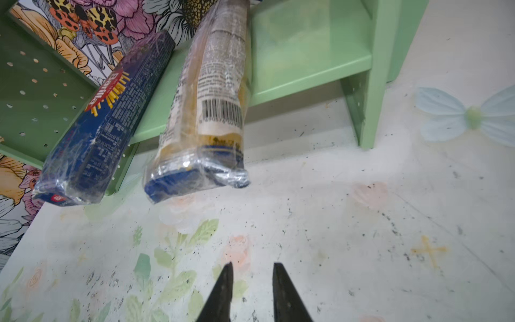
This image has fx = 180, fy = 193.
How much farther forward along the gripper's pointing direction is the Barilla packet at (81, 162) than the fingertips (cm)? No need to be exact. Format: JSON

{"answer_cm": 10}

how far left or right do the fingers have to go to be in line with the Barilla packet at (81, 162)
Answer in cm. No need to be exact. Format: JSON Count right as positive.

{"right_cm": -17}

